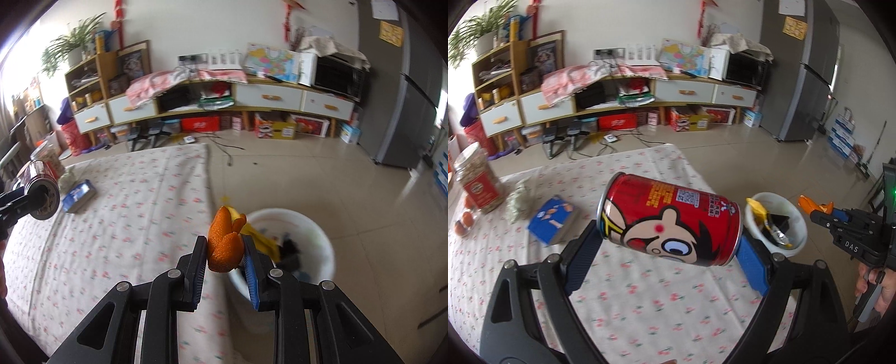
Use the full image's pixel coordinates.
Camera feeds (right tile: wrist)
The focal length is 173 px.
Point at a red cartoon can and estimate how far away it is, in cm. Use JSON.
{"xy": [668, 218], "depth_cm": 9.4}
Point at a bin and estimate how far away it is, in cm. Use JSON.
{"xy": [798, 240], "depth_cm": 31.3}
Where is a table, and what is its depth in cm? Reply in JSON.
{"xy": [644, 302], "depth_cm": 19.2}
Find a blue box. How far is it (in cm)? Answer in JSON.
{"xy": [553, 219], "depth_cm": 25.2}
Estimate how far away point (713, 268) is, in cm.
23.7
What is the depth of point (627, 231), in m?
0.09
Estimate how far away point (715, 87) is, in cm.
116.8
